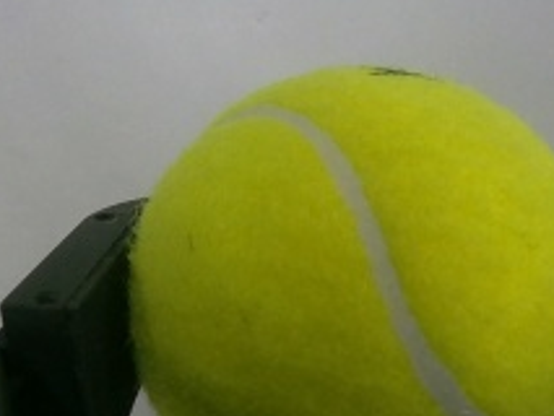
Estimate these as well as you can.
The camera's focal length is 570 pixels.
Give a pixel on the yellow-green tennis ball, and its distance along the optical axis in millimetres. column 362, row 297, 63 mm
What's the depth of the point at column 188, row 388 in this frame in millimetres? 72 mm
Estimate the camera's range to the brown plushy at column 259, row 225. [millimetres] I don't see any brown plushy in this image.
